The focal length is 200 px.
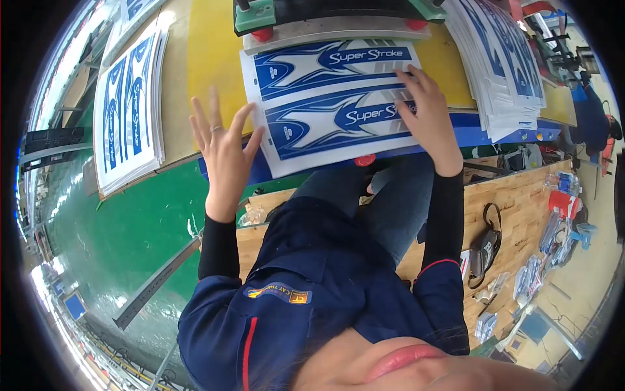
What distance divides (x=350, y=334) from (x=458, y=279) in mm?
220

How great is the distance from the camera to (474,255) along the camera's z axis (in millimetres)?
653

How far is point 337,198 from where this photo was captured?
1.619 ft

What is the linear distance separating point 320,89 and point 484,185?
744mm

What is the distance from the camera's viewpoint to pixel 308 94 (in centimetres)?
28.0

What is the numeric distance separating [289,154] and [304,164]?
2.9 centimetres

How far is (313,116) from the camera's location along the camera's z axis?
0.949 ft

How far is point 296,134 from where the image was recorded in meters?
0.300

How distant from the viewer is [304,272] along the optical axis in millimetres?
250

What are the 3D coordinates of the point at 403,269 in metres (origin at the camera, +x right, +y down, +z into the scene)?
(0.290, 0.264, 0.666)

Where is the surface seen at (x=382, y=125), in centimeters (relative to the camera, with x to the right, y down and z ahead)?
(9.4, -12.0, 30.2)

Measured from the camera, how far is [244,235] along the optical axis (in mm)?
620

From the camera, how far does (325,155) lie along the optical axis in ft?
1.084

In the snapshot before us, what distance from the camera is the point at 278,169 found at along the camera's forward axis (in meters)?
0.335

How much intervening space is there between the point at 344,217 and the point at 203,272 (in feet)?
1.151

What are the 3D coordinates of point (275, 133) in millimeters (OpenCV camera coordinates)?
(-77, -102, 296)

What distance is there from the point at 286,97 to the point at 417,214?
0.427 m
